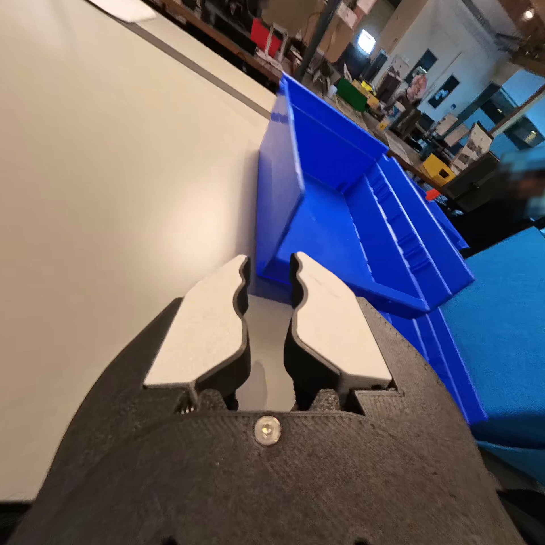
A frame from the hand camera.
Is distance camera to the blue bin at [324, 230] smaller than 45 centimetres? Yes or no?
Yes.
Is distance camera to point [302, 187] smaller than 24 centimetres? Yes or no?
Yes.
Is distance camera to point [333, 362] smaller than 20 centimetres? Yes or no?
Yes.
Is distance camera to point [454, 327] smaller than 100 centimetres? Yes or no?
Yes.
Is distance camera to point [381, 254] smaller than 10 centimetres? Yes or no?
No.
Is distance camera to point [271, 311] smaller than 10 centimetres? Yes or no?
No.
